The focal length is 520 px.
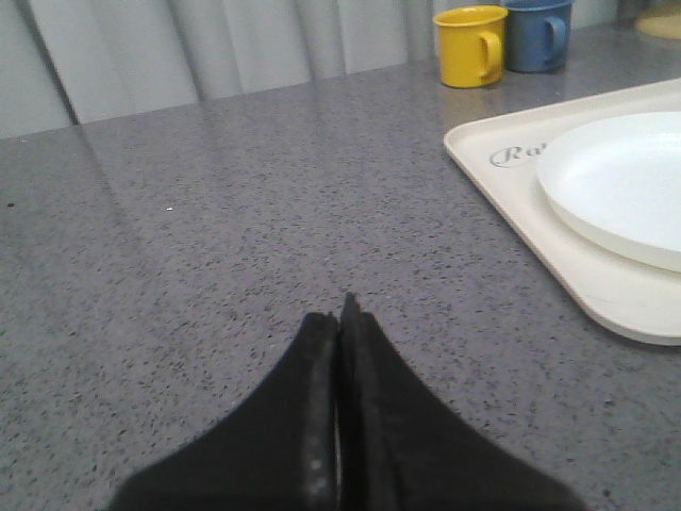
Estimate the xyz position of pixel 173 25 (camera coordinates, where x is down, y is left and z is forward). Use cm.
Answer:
(-24.7, 20.0, 62.7)

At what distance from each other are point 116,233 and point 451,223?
25.7 cm

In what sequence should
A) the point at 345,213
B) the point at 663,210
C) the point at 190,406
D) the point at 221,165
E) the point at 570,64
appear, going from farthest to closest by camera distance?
1. the point at 570,64
2. the point at 221,165
3. the point at 345,213
4. the point at 663,210
5. the point at 190,406

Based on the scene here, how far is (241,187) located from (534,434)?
1.016 ft

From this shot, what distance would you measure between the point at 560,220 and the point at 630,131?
0.397ft

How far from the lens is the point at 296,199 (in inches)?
16.21

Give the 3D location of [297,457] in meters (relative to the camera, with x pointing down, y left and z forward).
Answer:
(0.027, 0.005, 0.064)

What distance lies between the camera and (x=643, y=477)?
0.189 m

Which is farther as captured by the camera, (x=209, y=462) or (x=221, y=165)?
(x=221, y=165)

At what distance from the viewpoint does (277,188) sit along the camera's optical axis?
0.433 metres

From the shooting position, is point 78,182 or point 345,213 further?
point 78,182

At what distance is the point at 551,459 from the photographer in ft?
0.663

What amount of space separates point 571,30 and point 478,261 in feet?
1.721

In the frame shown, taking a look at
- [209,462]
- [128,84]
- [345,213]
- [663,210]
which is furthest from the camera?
[128,84]

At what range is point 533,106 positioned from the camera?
1.641 ft

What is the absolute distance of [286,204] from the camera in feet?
1.336

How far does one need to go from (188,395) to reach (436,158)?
0.278 m

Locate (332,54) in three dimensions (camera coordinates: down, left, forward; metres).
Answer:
(-0.228, 0.011, 0.674)

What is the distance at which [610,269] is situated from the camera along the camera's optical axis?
0.285m

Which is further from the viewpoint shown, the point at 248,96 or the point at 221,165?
the point at 248,96

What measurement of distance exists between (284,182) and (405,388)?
367 millimetres

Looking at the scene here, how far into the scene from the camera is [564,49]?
22.13 inches

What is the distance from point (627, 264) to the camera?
287mm
